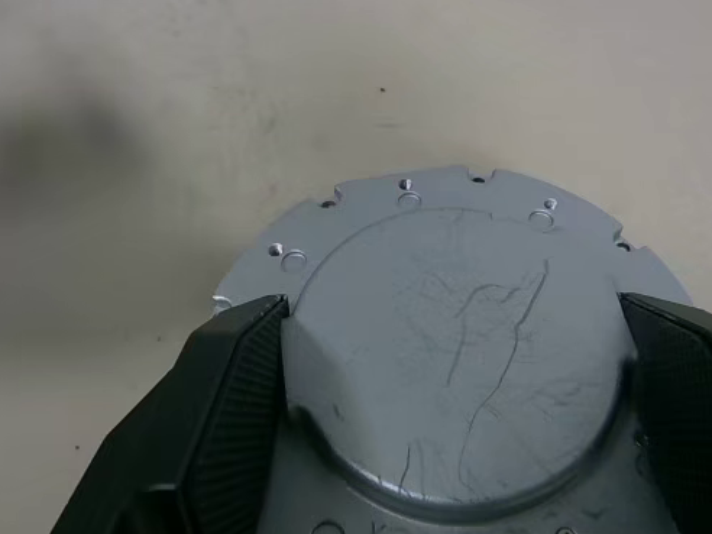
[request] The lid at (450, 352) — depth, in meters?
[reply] roughly 0.088 m
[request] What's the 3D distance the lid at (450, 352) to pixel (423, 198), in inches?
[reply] roughly 1.2 in
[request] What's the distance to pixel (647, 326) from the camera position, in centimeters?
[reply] roughly 8.4 cm
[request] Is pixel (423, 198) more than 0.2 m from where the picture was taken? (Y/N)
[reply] N
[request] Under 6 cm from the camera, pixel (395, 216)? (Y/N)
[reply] N
